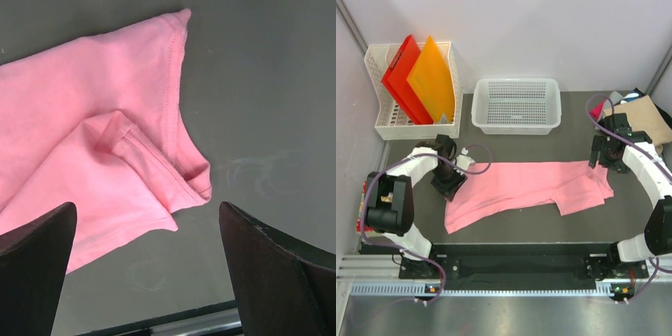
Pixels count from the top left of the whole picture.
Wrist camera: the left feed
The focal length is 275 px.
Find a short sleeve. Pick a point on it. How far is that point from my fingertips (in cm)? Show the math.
Where the fingertips would meet: at (147, 207), depth ≈ 14.9 cm
Short sleeve: at (140, 168), depth ≈ 22.9 cm
Ahead = object depth − fingertip depth = 22.9 − 14.9 = 8.0 cm
Right of the fingertips ≈ -0.8 cm
Down from the fingertips ≈ -2.2 cm
Straight-line distance = √(ahead² + right² + down²) = √(8.0² + (-0.8)² + (-2.2)²) = 8.3 cm
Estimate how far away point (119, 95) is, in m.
0.227
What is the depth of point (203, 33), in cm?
21.2
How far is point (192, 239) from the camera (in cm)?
29.3
